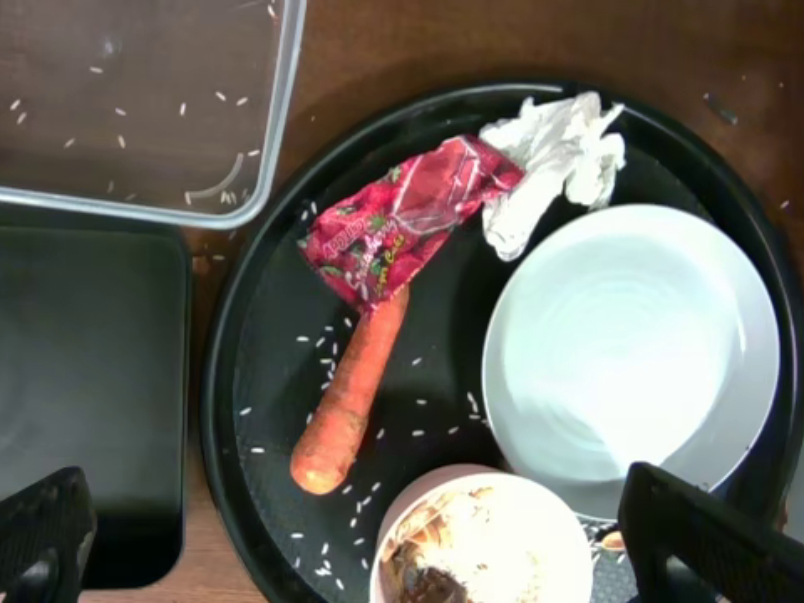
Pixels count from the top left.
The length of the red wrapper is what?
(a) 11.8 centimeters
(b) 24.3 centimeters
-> (a) 11.8 centimeters
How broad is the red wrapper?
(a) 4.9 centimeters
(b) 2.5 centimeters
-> (a) 4.9 centimeters
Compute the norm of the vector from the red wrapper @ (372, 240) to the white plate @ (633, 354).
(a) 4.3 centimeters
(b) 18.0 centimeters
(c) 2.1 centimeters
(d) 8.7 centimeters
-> (b) 18.0 centimeters
